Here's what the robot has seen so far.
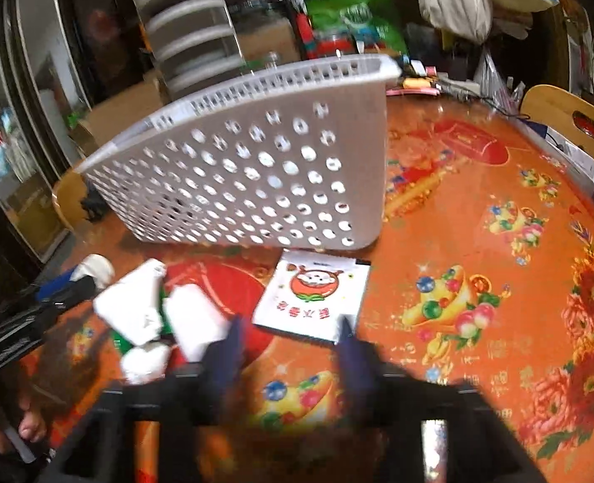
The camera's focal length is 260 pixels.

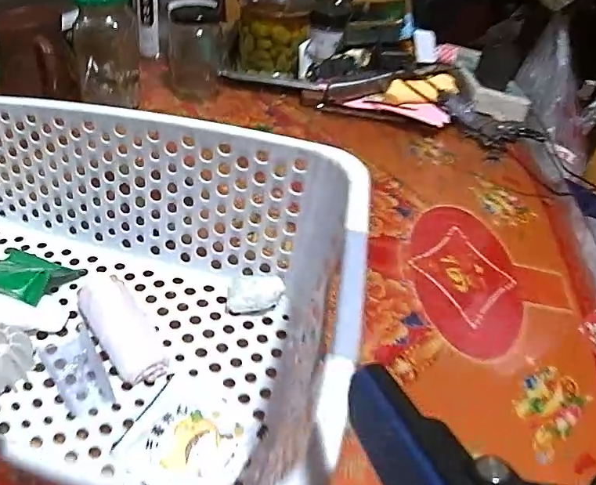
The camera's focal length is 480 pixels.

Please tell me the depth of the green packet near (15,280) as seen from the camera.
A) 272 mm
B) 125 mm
A) 272 mm
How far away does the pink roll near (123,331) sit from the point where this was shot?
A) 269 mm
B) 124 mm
A) 269 mm
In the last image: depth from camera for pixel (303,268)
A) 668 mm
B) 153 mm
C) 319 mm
C) 319 mm
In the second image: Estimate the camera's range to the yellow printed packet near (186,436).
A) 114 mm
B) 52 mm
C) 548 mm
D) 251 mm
D) 251 mm
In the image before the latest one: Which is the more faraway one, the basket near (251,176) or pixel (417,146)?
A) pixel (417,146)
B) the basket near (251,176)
A) pixel (417,146)
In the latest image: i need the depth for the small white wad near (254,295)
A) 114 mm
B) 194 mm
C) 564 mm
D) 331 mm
D) 331 mm
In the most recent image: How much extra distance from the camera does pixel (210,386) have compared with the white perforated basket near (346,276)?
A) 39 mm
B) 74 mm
B) 74 mm
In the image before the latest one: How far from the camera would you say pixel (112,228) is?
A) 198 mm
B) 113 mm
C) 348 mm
C) 348 mm
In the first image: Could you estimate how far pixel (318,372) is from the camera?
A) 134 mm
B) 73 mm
A) 134 mm
